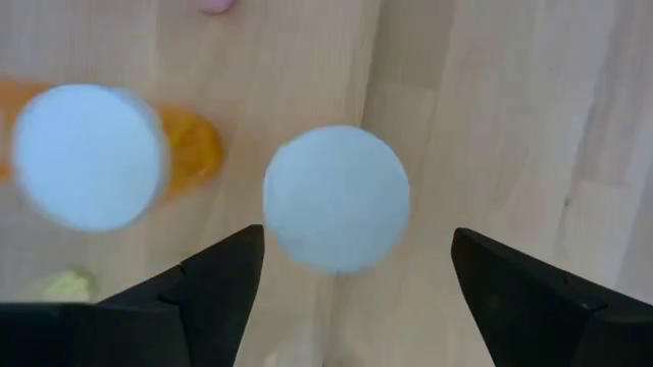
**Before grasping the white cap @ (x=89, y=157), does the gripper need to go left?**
yes

